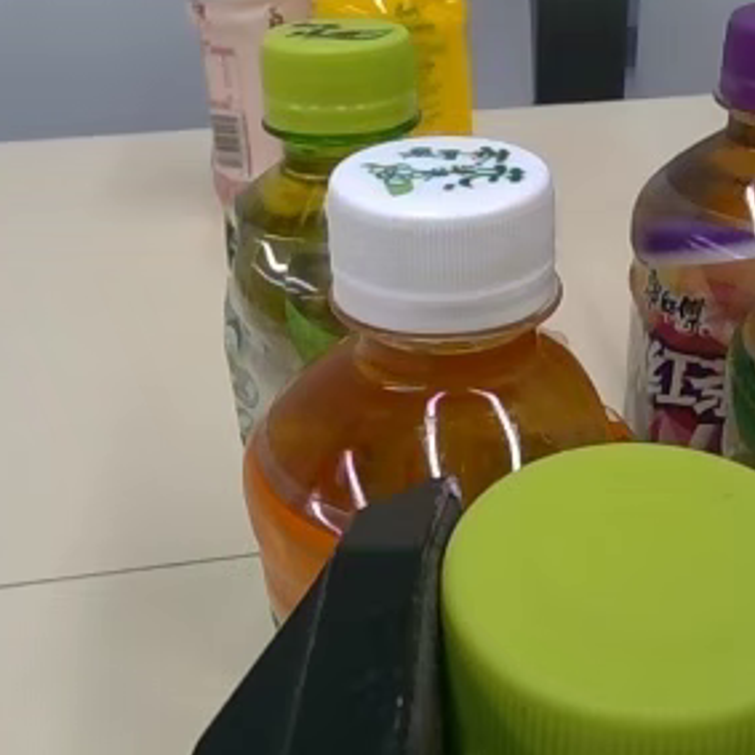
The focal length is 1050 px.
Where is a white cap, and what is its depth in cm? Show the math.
Position in the image: (441, 220)
Endpoints: (328, 241), (552, 228)
Apparent span = √((552 − 328)² + (241 − 228)²) = 224 px
Real span ≈ 2.9 cm
Distance = focal length × real span / apparent span = 1050 × 2.9 / 224 = 13.6 cm
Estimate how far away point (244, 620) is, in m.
0.287
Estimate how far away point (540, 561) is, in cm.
7.9
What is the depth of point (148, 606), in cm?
29.2
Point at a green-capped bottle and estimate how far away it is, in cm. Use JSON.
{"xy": [340, 81], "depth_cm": 19.2}
